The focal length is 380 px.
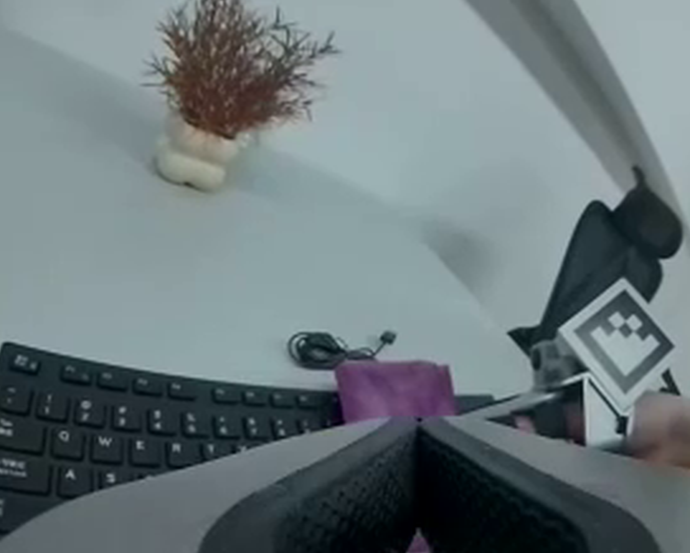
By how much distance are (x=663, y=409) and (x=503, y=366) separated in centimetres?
37.9

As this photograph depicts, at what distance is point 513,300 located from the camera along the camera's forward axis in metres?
1.555

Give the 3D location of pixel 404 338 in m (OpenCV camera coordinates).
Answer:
(0.072, 0.078, 0.469)

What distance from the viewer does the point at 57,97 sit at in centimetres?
46.8

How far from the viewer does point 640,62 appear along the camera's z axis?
0.858 meters

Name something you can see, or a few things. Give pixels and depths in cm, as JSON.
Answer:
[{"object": "small dried plant", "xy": [227, 72], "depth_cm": 40.6}]

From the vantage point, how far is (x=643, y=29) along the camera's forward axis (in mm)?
788

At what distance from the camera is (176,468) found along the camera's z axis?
0.189 m

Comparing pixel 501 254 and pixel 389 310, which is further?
pixel 501 254

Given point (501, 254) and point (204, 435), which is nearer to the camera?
point (204, 435)

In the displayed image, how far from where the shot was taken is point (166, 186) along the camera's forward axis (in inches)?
18.13

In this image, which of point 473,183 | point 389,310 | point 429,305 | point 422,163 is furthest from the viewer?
point 473,183

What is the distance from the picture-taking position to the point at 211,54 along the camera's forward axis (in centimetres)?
38.8

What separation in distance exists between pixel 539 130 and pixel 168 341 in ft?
3.996

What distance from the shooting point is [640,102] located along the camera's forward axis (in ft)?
3.141

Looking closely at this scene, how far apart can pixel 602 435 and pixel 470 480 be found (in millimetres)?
154

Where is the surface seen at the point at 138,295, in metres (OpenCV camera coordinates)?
(-0.164, 0.017, 0.296)

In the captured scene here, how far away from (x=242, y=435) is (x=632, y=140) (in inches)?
65.54
